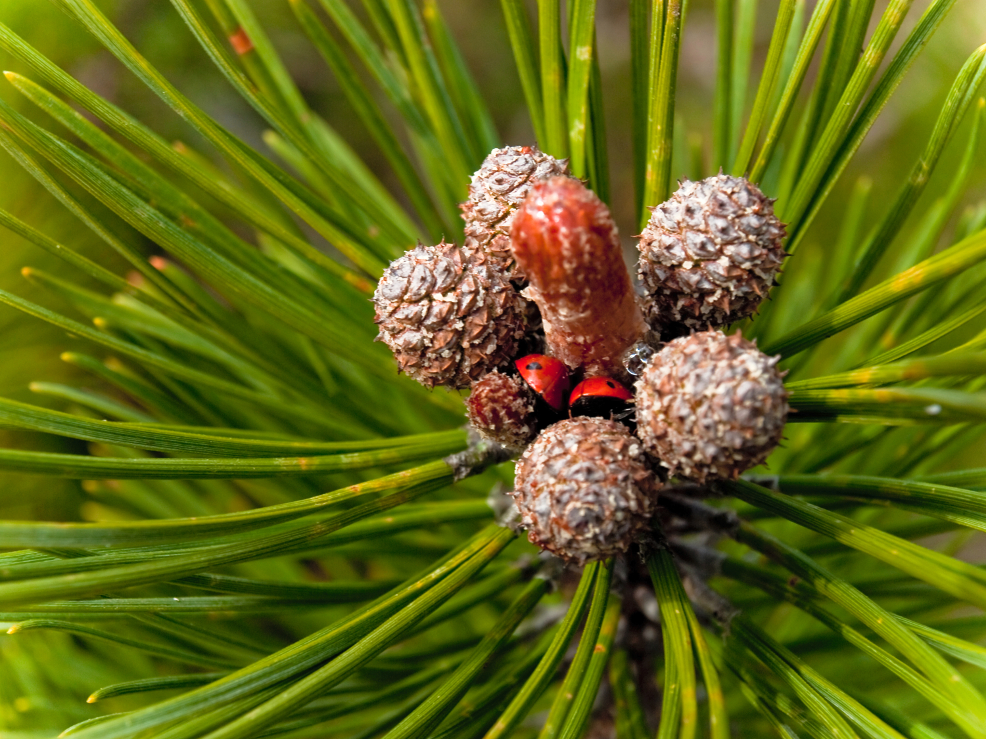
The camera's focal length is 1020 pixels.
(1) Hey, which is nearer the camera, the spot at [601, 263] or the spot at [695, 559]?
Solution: spot at [601, 263]
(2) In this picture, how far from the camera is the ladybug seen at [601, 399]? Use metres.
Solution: 0.094
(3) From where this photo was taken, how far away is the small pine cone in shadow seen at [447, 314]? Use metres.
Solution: 0.096
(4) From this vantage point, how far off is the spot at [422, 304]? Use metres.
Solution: 0.096
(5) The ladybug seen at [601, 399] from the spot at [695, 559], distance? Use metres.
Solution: 0.033
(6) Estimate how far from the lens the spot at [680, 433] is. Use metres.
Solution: 0.084
